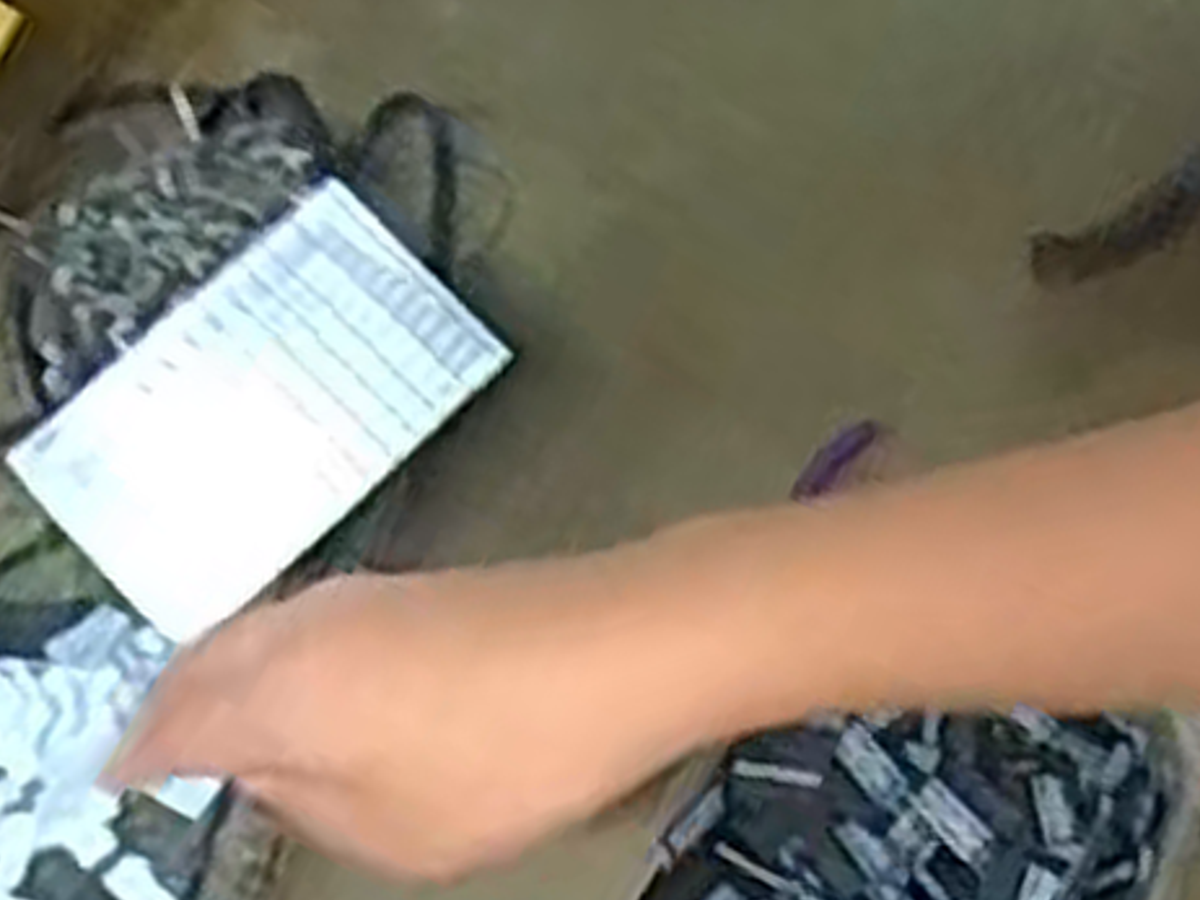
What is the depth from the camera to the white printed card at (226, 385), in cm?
49.8
